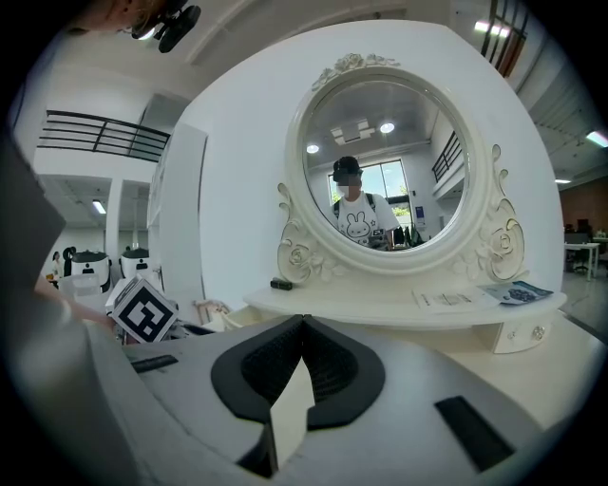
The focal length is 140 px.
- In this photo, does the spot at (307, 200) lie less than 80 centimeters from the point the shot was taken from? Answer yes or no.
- yes
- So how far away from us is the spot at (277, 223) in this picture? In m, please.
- about 0.475 meters
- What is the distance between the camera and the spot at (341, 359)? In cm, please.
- about 6.4 centimeters
